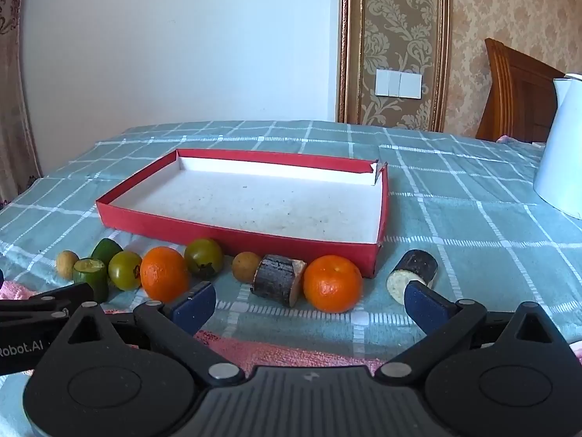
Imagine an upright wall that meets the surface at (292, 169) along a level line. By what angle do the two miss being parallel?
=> Approximately 20 deg.
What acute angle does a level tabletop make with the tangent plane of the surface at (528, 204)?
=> Approximately 0 deg.
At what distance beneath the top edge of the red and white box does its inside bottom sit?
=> Approximately 1.3 inches.
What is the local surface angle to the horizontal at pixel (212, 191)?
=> Approximately 0 deg.
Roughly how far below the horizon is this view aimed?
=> Approximately 32 deg.
